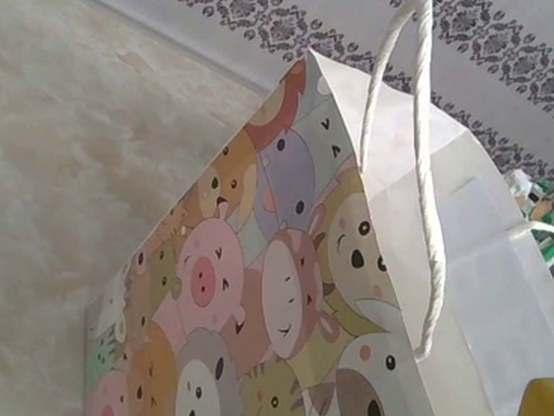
The paper bag at (365, 318) sits 117 millimetres from the gripper's fingertips.
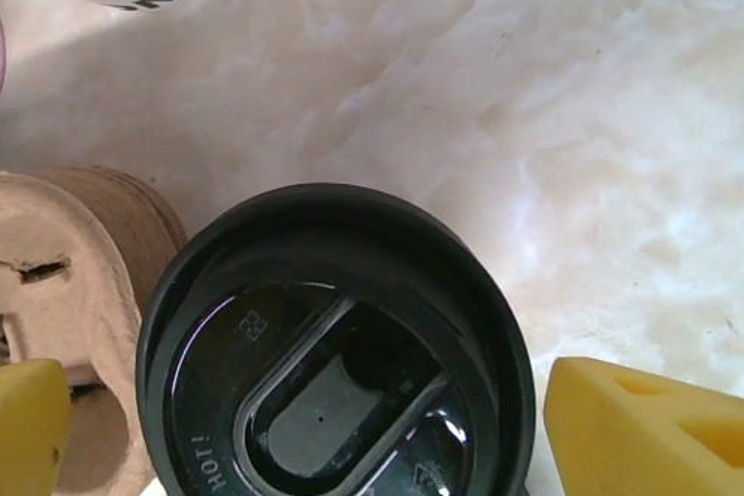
The cardboard carrier at (21, 280) sits 154 millimetres from the gripper's fingertips.
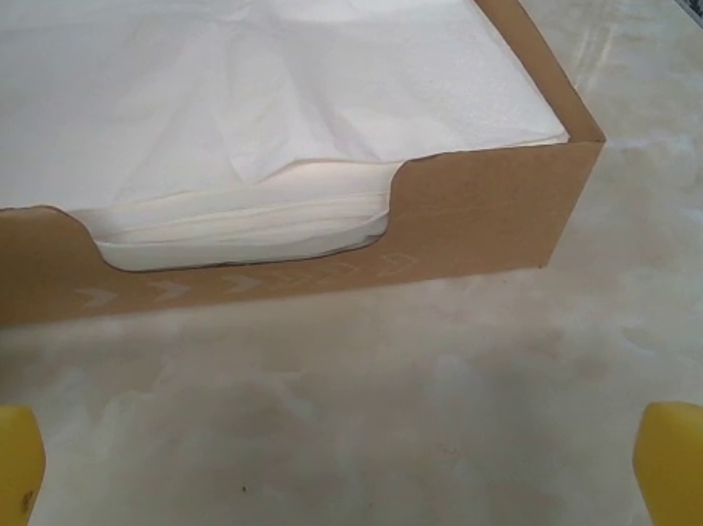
The cardboard tray at (491, 214) sits 107 millimetres from the gripper's fingertips.
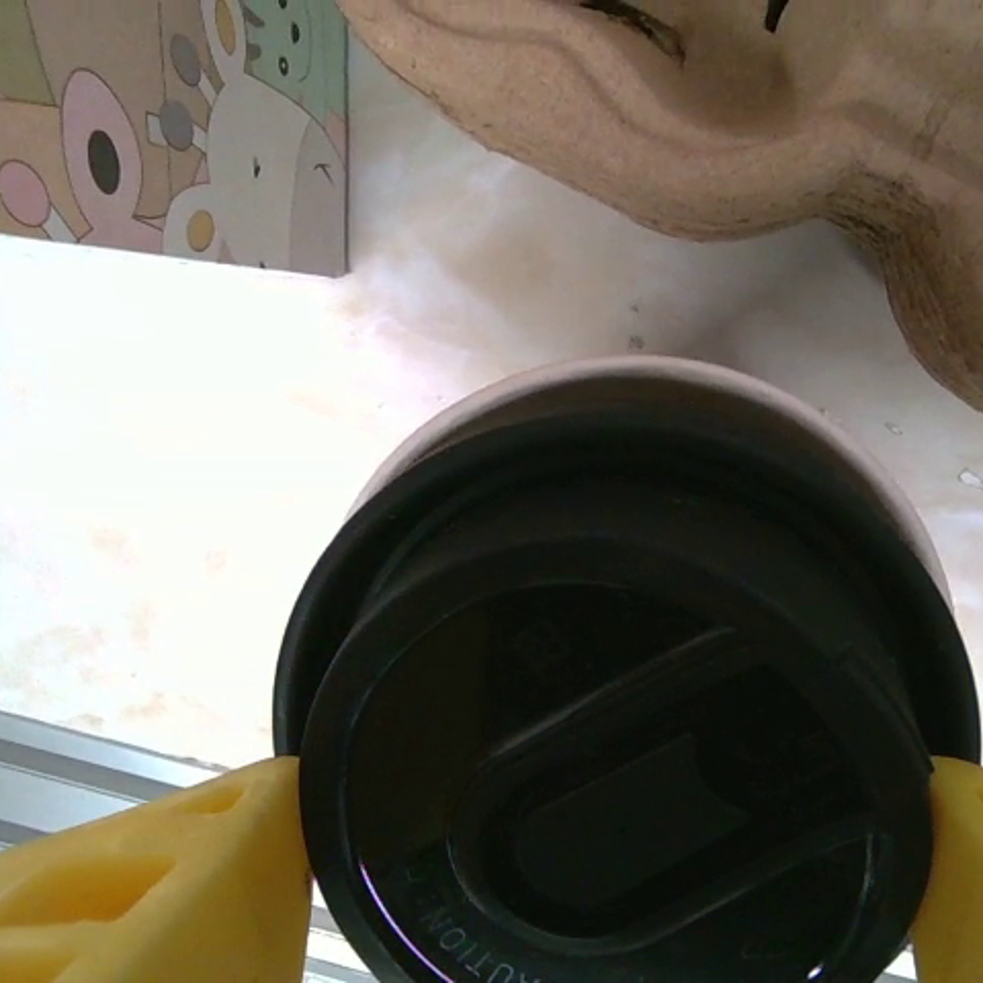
The takeout coffee at (623, 676) sits 21 millimetres from the gripper's fingertips.
